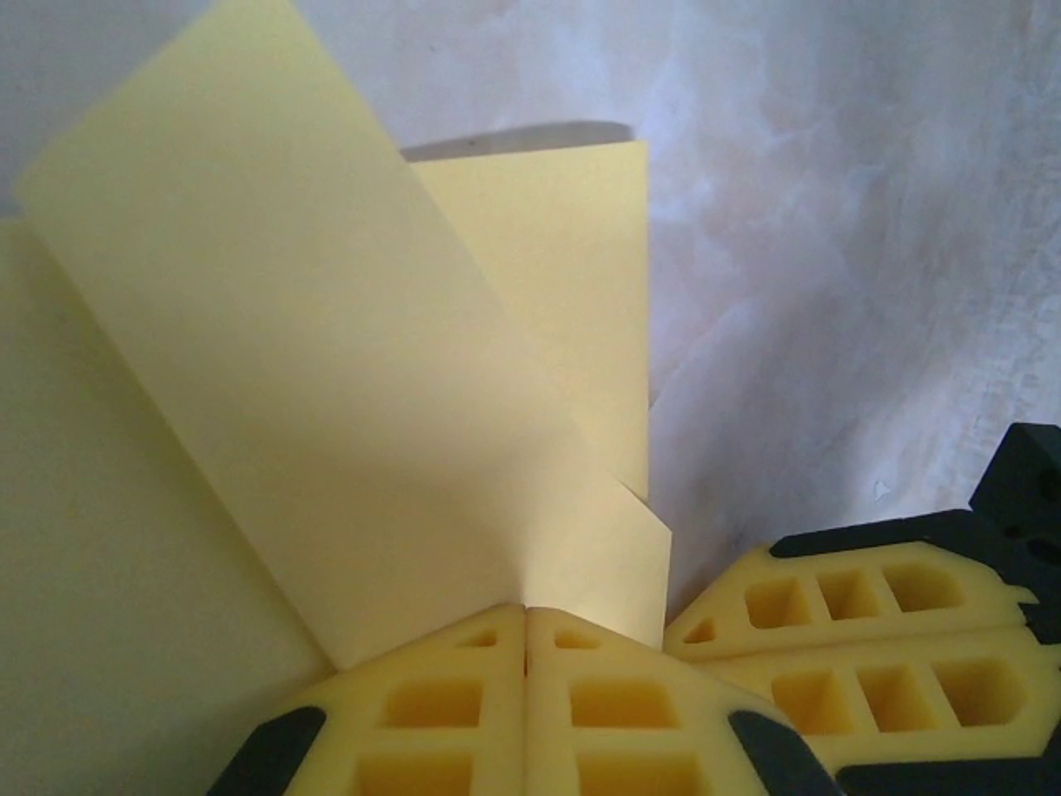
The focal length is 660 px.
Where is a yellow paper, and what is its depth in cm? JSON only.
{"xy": [319, 339], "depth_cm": 6.4}
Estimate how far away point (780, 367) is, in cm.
13.6
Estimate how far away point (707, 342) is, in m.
0.11
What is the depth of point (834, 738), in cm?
9.4
